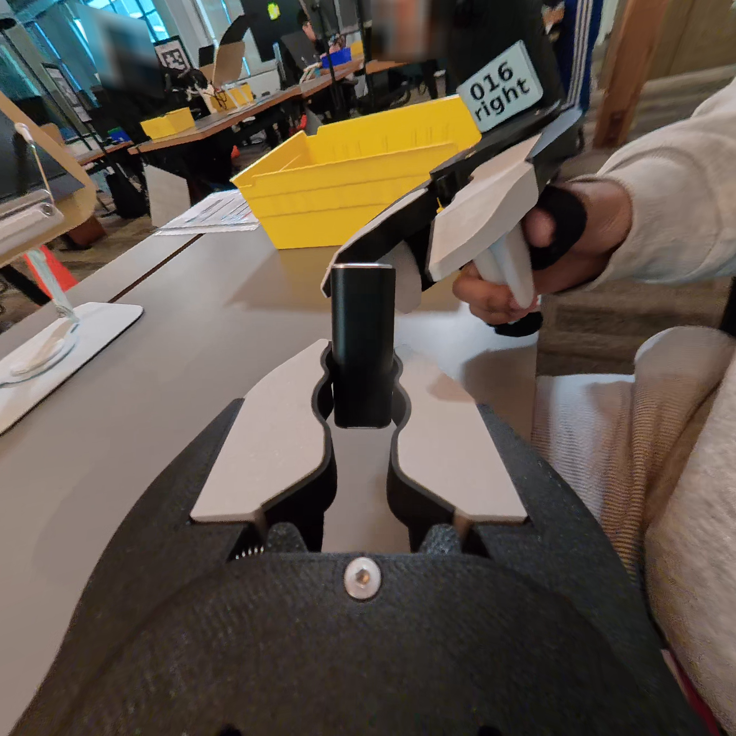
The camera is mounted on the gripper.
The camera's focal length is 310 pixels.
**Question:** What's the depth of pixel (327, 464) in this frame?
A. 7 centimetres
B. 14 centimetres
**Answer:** A. 7 centimetres

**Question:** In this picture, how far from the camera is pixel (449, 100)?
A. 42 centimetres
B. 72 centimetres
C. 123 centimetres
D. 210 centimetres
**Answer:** A. 42 centimetres

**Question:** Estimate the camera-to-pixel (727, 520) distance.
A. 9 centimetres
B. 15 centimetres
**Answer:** B. 15 centimetres

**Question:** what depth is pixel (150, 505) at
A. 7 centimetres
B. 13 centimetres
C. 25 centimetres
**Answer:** A. 7 centimetres

